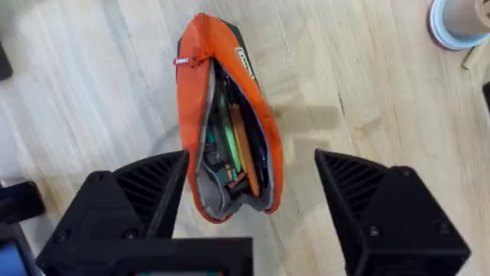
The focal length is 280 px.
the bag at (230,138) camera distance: 325 mm.
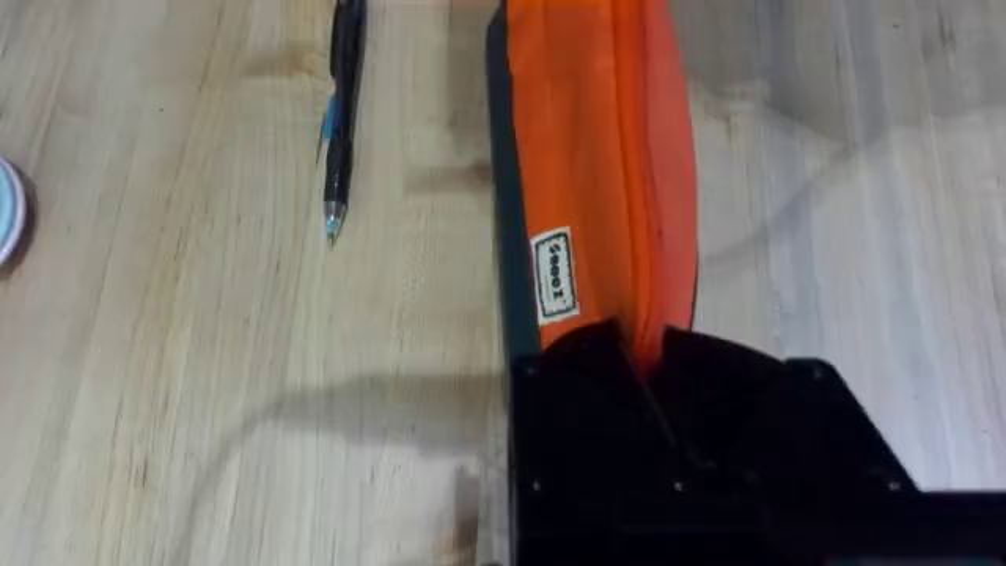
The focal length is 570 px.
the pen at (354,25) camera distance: 303 mm.
